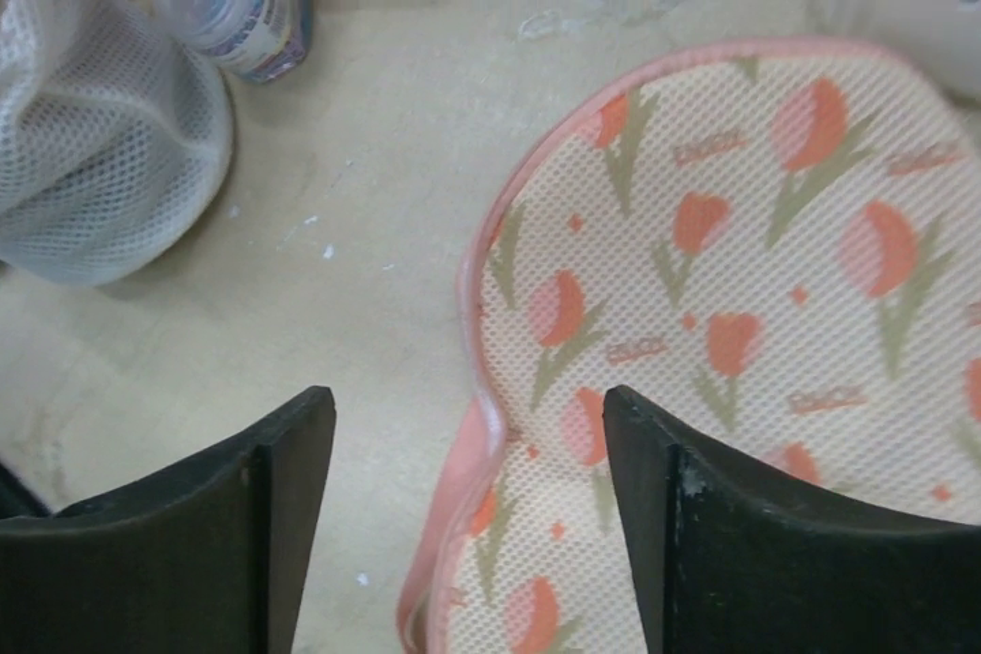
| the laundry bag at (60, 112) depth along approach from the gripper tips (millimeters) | 148 |
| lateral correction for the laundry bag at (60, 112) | left |
